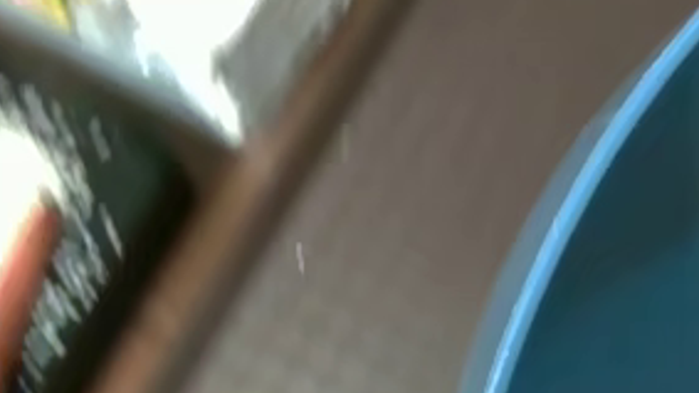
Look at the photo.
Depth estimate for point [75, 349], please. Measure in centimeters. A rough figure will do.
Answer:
Roughly 38 centimeters.
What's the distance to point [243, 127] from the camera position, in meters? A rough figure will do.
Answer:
Depth: 0.39 meters.
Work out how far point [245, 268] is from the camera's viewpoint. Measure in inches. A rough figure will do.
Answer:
The camera is 15 inches from point [245, 268].
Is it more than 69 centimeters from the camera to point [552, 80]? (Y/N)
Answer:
N
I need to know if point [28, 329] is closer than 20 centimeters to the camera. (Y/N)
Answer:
N
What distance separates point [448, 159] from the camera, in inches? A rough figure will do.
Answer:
About 14 inches from the camera.
